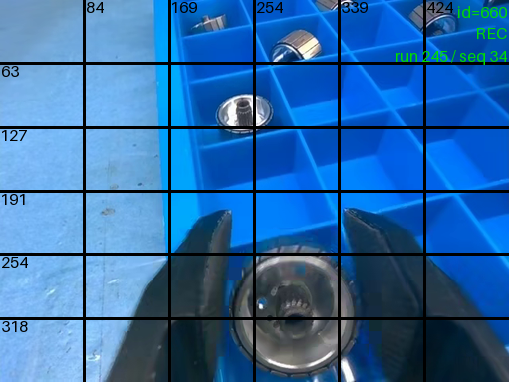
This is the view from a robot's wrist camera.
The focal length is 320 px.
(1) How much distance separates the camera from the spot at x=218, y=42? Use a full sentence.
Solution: The distance between the camera and the spot at x=218, y=42 comes out to 228 mm.
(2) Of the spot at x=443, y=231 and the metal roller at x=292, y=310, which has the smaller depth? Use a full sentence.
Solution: From the camera's viewpoint, the closer of the spot at x=443, y=231 and the metal roller at x=292, y=310 is the metal roller at x=292, y=310.
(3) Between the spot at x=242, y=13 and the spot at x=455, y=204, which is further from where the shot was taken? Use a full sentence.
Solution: Ranking the spot at x=455, y=204 and the spot at x=242, y=13 by depth, the farther comes out as the spot at x=242, y=13.
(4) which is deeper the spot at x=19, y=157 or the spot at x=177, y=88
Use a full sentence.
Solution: In this photo, of the spot at x=19, y=157 and the spot at x=177, y=88, the more distant one is the spot at x=19, y=157.
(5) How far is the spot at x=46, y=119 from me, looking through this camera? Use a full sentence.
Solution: In camera coordinates, the spot at x=46, y=119 has a depth of 248 mm.
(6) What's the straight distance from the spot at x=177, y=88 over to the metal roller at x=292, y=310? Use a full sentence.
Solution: As the crow flies, the spot at x=177, y=88 to the metal roller at x=292, y=310 is 127 mm.
